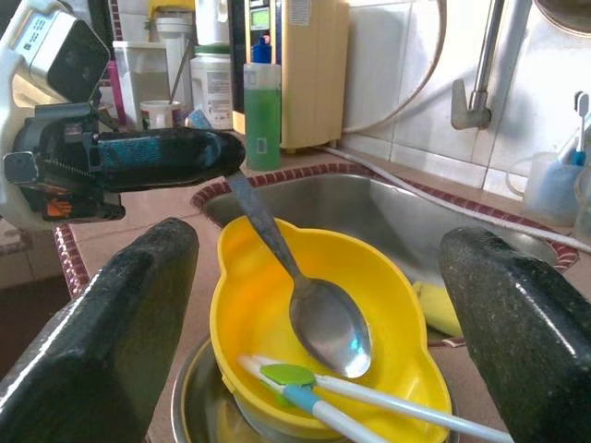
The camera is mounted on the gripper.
Give the depth of point 199,366 relative to the camera.
8.4 inches.
Give the depth of point 91,215 relative to the camera.
7.4 inches.
Give the depth of point 412,324 relative to the camera.
7.8 inches.
Give the depth of point 175,341 relative to the camera.
3.4 inches.
Give the depth of point 324,174 relative to the camera.
26.9 inches.
Give the depth of point 236,166 relative to the camera.
7.6 inches.
